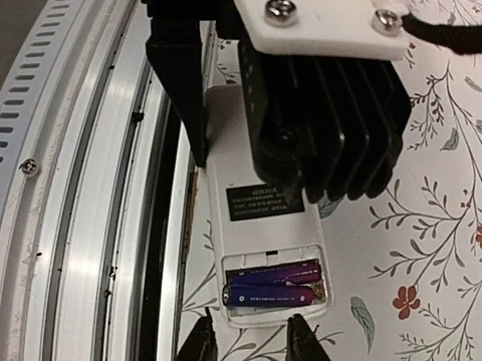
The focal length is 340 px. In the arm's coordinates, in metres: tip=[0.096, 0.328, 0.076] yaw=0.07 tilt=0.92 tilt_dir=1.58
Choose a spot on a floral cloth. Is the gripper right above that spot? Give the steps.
Floral cloth: at (448, 265)
Spot straight below the gripper: (239, 324)
Offset right in the image ≈ 0.126 m
Offset up in the image ≈ 0.022 m
Image right, in the arm's axes = (cos(yaw), sin(yaw)) = (cos(0.07), sin(0.07)) = (0.998, 0.070)
Image up, in the arm's axes = (-sin(yaw), cos(yaw)) = (-0.070, 0.998)
Move = offset right × image right + offset up × image up = 0.126 × (0.998, 0.070) + 0.022 × (-0.070, 0.998) = (0.124, 0.031) m
Target = tip + move = (0.096, 0.328) + (0.124, 0.031) = (0.220, 0.359) m
Length of the move = √(0.124² + 0.031²) = 0.128 m
Lined up (within 0.02 m)? 0.128 ≥ 0.02, so no
